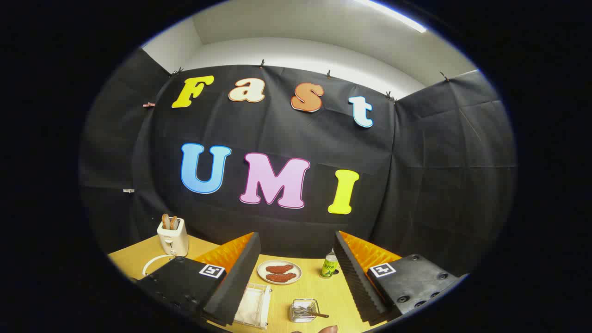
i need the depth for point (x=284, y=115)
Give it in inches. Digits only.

31.9

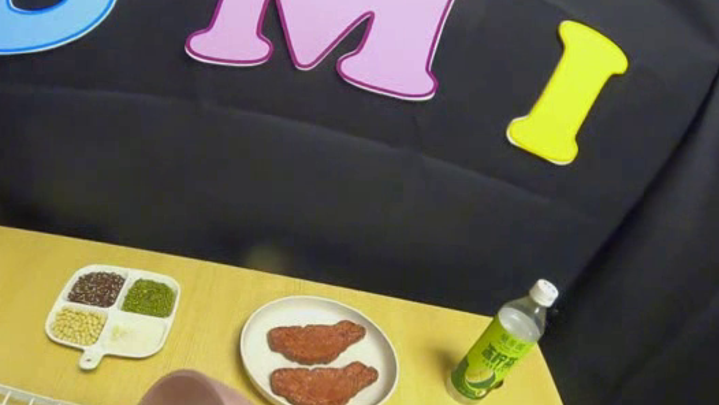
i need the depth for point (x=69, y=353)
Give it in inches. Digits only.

15.7

